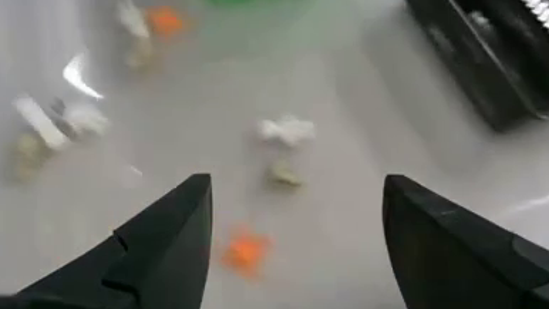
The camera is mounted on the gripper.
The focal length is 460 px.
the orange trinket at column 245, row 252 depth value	0.261 meters
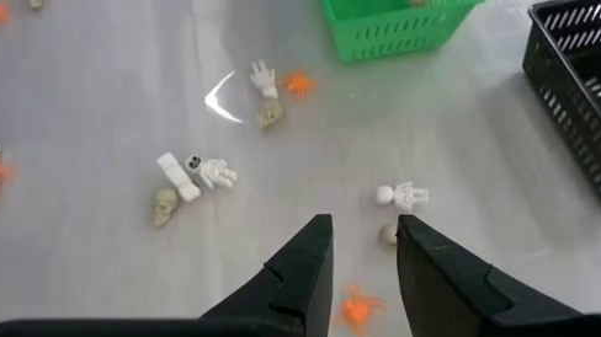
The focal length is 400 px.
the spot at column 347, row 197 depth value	0.269 meters
